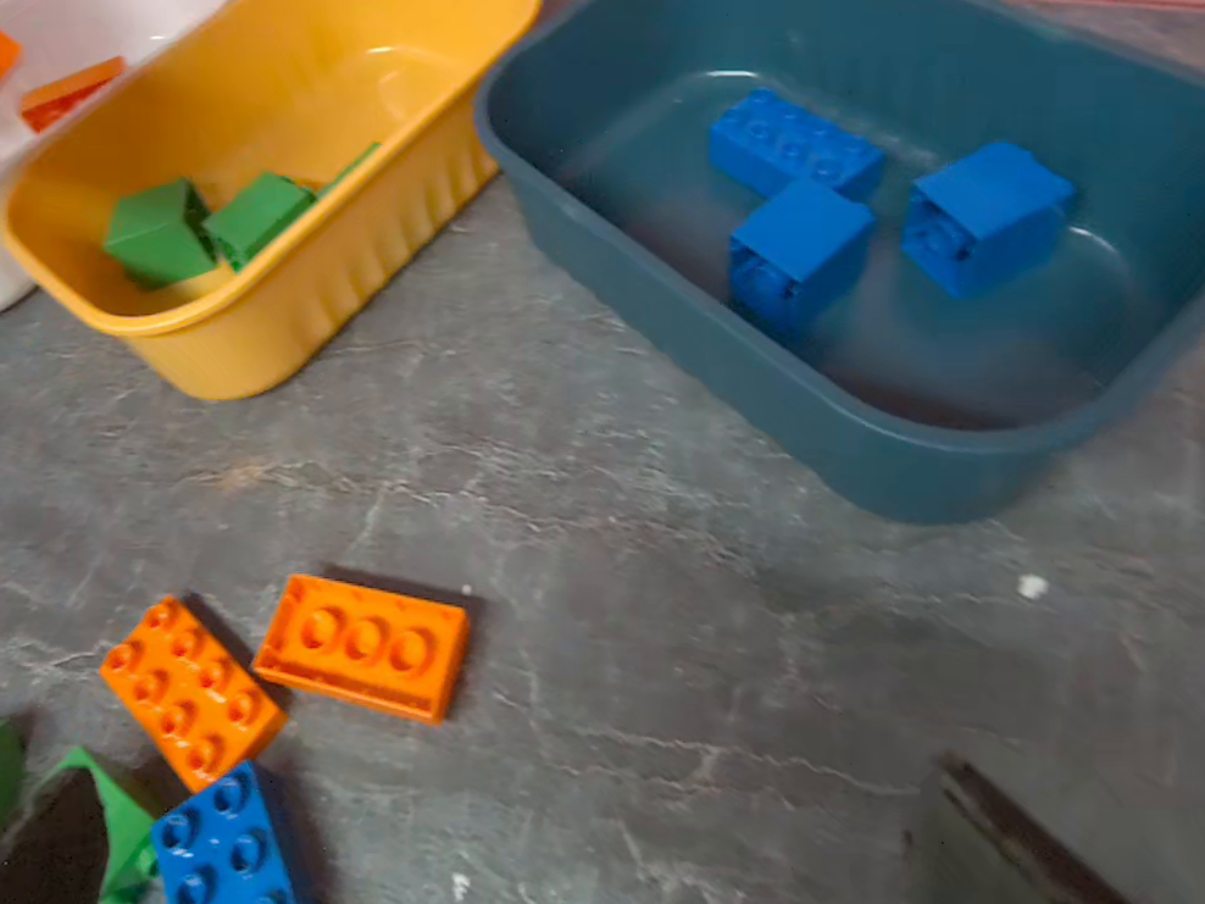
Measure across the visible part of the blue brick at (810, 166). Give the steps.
True span: about 6.7 cm
Edge pixels: (719, 118), (868, 196)
Span in the image = sqrt((868 - 719)^2 + (196 - 118)^2) = 168 px
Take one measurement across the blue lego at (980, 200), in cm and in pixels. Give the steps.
True span: about 4.3 cm
Edge pixels: (960, 160), (1017, 274)
Span in the image = sqrt((1017 - 960)^2 + (274 - 160)^2) = 127 px
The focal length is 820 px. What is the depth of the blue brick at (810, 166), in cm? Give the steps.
Distance = focal length * true span / span in the image = 820 * 6.7 / 168 = 32.7 cm
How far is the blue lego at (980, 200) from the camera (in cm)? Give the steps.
Distance = focal length * true span / span in the image = 820 * 4.3 / 127 = 27.8 cm
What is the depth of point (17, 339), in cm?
40.7
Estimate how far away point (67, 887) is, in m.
0.088
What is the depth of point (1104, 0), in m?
0.404
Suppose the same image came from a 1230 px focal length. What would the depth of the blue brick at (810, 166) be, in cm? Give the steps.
Distance = focal length * true span / span in the image = 1230 * 6.7 / 168 = 49.1 cm
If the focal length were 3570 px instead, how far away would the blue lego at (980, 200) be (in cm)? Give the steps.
Distance = focal length * true span / span in the image = 3570 * 4.3 / 127 = 120.9 cm
